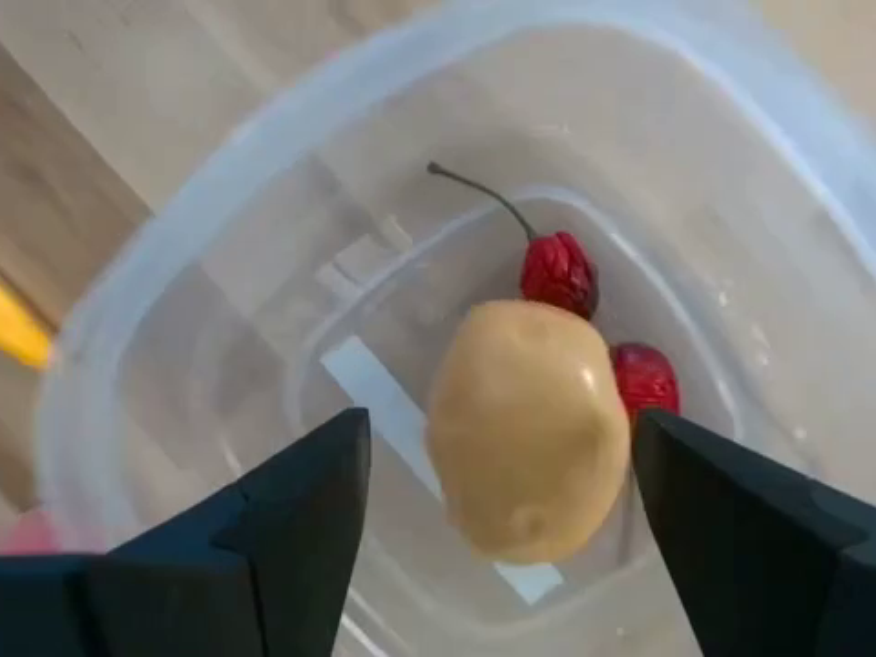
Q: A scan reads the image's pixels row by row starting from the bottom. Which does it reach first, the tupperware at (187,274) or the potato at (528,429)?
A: the potato
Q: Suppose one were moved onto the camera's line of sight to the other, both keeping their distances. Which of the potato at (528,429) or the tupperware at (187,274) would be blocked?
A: the tupperware
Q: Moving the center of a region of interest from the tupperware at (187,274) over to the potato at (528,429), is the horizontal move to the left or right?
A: right
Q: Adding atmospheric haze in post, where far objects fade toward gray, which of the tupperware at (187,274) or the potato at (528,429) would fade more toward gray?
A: the tupperware
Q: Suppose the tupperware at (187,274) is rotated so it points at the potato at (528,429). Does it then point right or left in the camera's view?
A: right
